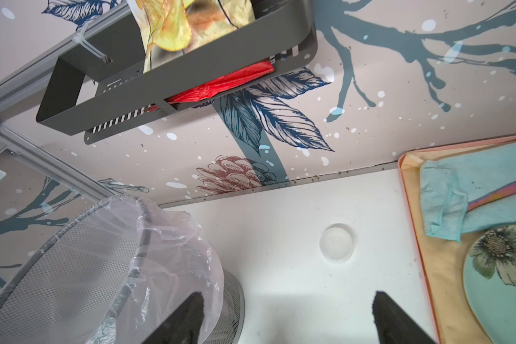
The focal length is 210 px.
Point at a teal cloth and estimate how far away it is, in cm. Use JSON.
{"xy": [457, 179], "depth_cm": 39.2}
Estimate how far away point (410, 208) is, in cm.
41.2
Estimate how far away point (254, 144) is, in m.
0.528
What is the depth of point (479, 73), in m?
0.359
